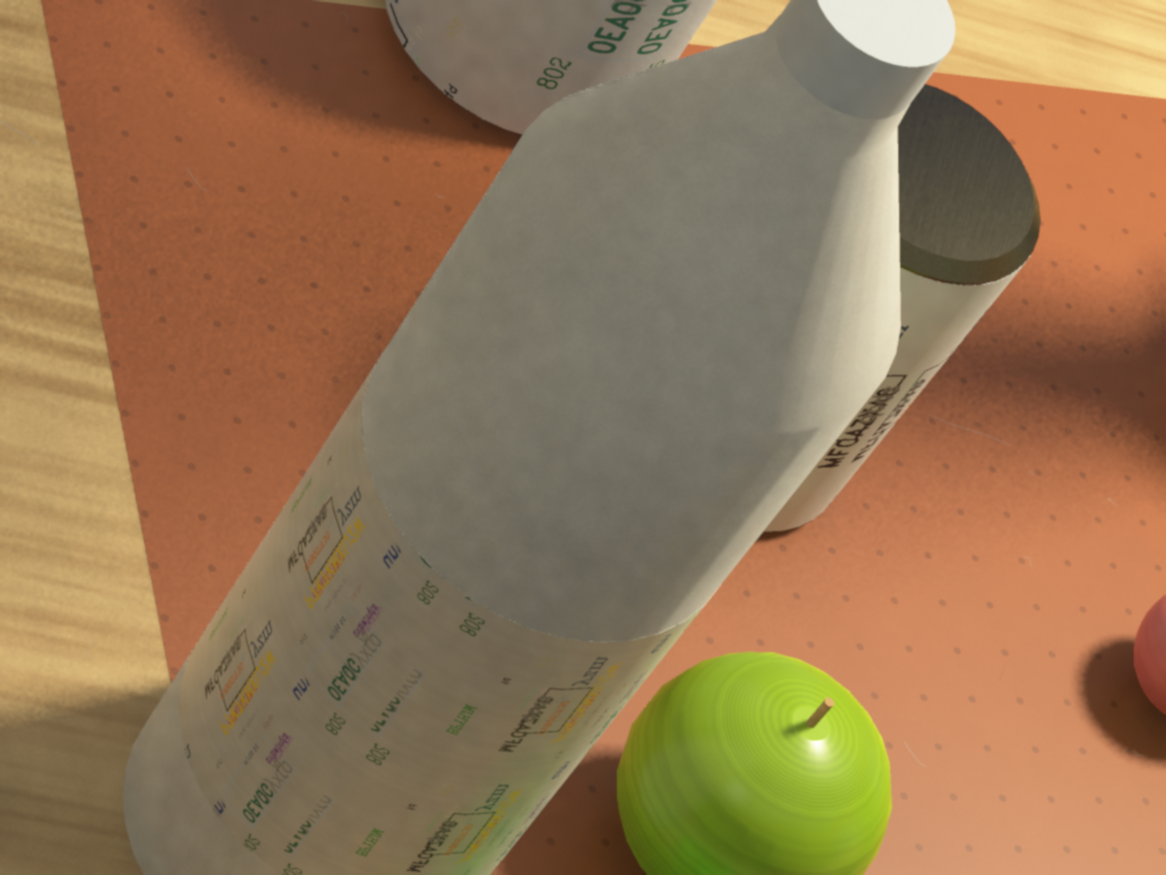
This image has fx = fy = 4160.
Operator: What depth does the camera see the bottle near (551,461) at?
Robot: About 83.0 cm from the camera.
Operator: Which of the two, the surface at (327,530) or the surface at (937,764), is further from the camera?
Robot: The surface at (937,764).
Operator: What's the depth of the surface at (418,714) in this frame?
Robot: Roughly 89.5 cm from the viewpoint.
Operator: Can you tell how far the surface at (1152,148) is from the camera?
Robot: Roughly 128.9 cm from the viewpoint.
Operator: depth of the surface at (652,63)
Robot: Depth: 115.8 cm.
